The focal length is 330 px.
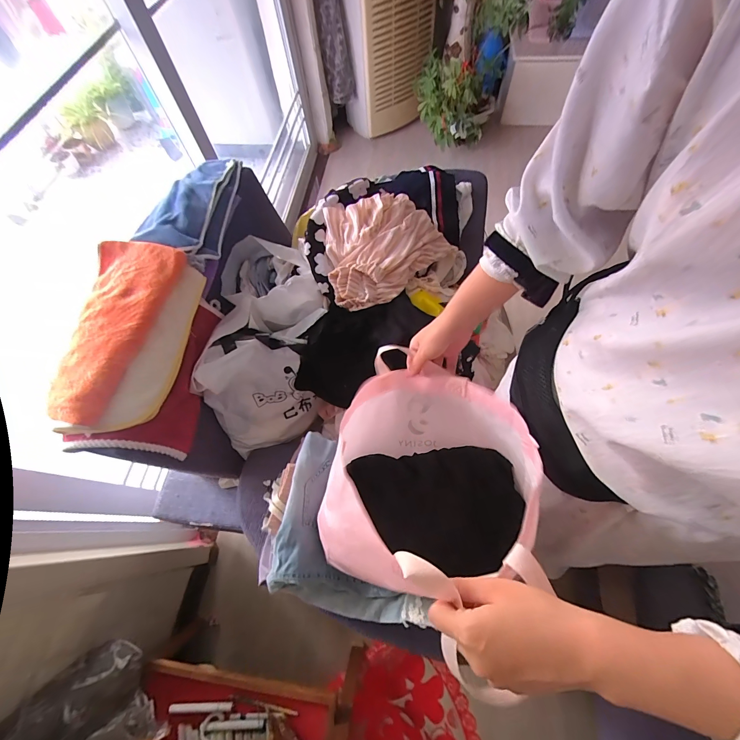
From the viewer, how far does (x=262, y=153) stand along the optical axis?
181.6cm

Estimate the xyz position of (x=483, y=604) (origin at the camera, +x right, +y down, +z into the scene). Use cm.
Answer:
(9.5, 19.6, 27.3)

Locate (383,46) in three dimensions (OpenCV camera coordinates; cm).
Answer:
(6.2, -147.2, 148.5)

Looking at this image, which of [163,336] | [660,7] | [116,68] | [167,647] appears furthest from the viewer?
[116,68]

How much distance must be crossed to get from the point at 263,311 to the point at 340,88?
1586mm

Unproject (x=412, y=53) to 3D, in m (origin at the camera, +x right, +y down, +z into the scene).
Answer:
(0.210, -1.566, 1.613)

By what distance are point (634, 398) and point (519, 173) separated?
2.082 meters

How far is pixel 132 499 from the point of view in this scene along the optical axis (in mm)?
870

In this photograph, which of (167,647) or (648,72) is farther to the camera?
(167,647)

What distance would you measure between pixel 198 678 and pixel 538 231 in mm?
1124

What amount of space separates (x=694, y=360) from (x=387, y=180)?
0.951 m

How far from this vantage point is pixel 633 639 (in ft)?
0.737

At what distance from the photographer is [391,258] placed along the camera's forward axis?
2.414 ft

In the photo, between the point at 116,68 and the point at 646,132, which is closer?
the point at 646,132

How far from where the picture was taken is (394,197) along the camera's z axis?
0.775m

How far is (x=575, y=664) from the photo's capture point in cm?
22.7

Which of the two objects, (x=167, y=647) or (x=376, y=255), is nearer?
(x=376, y=255)

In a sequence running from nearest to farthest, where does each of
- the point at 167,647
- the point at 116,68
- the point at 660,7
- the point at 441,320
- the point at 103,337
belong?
the point at 660,7 < the point at 441,320 < the point at 103,337 < the point at 167,647 < the point at 116,68

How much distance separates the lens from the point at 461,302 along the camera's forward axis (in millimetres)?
443

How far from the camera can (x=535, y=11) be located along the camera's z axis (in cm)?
145.2

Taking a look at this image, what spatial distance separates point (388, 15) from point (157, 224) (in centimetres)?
153.0

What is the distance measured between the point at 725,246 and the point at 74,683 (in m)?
1.052

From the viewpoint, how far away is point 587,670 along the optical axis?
0.734 ft
